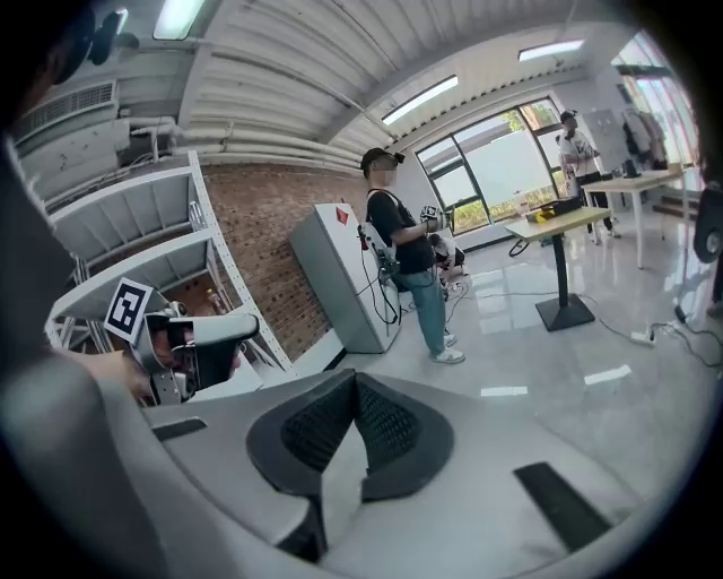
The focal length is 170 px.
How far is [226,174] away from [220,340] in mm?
2009

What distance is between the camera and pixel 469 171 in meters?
2.780

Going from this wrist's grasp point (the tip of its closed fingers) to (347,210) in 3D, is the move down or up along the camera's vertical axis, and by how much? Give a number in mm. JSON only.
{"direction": "up", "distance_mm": 813}

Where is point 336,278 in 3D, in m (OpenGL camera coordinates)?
(-0.198, 0.093, -1.505)

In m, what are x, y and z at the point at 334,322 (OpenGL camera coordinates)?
(-0.252, -0.360, -1.803)

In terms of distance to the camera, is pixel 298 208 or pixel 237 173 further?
pixel 298 208

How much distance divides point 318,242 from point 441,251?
1822 millimetres

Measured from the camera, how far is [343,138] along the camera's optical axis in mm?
2303

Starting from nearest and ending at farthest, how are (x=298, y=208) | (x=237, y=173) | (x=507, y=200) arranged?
(x=237, y=173) < (x=298, y=208) < (x=507, y=200)

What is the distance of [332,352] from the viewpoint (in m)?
1.809

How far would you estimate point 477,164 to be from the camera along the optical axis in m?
2.635

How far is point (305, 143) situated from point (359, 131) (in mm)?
1296

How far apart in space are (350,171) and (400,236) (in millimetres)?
2798

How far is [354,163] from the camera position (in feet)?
8.703

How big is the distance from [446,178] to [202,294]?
14.716 ft

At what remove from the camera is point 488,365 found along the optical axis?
0.901 metres

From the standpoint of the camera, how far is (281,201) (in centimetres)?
173.2

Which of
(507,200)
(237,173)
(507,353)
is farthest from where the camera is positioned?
(507,200)

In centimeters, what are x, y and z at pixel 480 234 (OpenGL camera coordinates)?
(254.3, 113.7, -303.4)

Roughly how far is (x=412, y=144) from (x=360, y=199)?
5.973ft

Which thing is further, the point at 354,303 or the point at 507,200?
the point at 507,200

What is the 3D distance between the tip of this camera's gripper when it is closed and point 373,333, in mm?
1487

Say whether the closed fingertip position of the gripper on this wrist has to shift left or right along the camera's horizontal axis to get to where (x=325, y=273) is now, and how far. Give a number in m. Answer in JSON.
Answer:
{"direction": "left", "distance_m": 0.292}

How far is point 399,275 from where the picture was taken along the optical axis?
1006 mm

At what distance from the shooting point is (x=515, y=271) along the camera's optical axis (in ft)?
5.498

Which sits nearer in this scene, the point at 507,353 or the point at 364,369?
the point at 507,353

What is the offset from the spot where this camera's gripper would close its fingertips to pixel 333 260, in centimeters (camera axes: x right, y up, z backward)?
(-20.2, 29.6, -132.5)
